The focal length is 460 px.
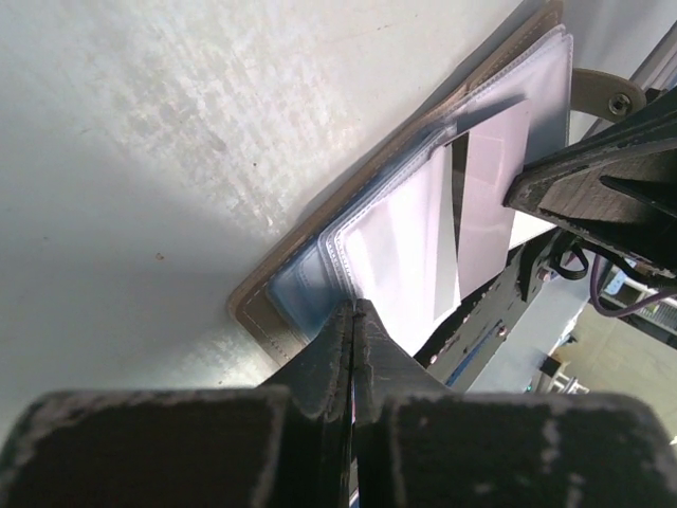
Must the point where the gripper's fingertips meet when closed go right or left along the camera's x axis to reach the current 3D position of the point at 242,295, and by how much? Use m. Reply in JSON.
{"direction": "left", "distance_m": 0.030}

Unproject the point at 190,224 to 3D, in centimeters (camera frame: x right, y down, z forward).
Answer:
(-3.2, -0.6, 9.9)

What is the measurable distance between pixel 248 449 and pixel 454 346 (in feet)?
0.911

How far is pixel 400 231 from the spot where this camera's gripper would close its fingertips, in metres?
0.030

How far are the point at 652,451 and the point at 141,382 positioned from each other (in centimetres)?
10.7

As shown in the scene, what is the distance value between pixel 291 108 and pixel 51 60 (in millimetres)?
48

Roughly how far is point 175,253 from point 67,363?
0.099ft

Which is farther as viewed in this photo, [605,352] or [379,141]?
[605,352]

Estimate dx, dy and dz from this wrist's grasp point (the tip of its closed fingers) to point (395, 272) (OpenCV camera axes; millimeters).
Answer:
(15, -12, 9)

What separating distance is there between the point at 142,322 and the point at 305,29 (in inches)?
2.86

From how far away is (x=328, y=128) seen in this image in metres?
0.115

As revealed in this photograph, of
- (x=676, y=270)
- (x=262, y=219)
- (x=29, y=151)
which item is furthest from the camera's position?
(x=676, y=270)

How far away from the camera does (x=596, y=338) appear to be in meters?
4.257

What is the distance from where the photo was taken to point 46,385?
92mm

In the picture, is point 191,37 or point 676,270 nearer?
point 191,37

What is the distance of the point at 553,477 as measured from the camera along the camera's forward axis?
29 mm

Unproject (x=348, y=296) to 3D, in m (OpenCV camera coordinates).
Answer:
(0.003, 0.014, 0.144)

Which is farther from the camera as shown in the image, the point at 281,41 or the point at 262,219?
the point at 262,219

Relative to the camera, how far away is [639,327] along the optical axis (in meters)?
3.998

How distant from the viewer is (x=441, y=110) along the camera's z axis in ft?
0.477

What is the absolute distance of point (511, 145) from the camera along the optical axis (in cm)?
16.9

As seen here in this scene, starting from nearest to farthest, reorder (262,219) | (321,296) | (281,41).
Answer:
(281,41), (262,219), (321,296)

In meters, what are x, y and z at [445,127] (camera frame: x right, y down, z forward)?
(0.034, -0.040, 0.144)

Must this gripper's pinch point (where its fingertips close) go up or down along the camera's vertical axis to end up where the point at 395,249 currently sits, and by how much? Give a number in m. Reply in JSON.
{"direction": "up", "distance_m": 0.020}

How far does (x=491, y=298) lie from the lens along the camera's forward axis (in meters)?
0.301

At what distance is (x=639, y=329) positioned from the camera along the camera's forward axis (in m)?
4.007
